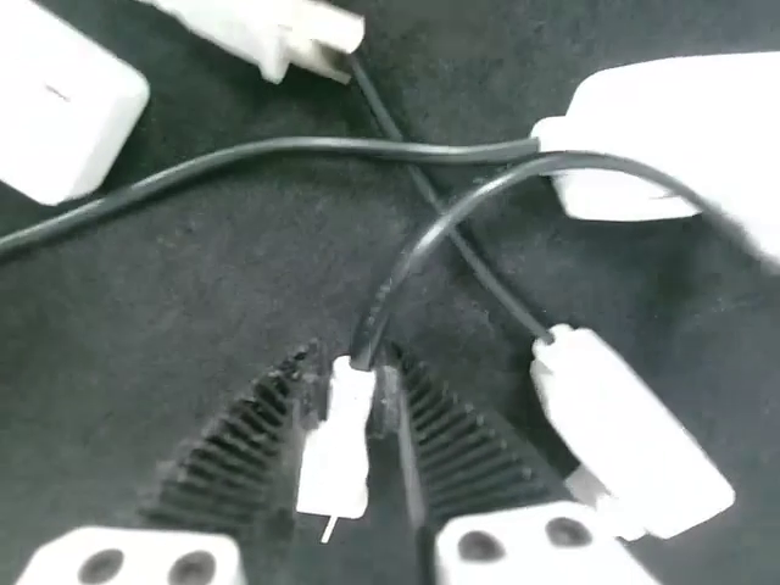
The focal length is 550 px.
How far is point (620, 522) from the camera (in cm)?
14.5
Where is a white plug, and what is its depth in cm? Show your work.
Position in the image: (648, 475)
Edges: (532, 348), (687, 528)
Size in the image = sqrt((687 - 532)**2 + (528 - 348)**2) = 238 px
Physical size ~ 5.9 cm
Distance from the camera = focal length * physical size / size in the image = 550 * 5.9 / 238 = 13.6 cm
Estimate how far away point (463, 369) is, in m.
0.155
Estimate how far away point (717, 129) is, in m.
0.118
